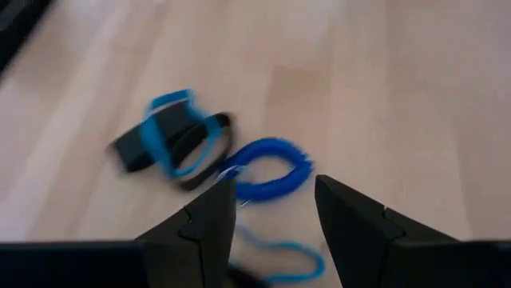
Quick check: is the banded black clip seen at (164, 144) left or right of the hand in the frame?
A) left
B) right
A
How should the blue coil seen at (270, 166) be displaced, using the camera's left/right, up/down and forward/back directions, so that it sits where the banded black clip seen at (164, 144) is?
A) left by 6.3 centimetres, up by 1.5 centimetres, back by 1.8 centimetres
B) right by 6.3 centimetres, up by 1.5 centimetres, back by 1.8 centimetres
A
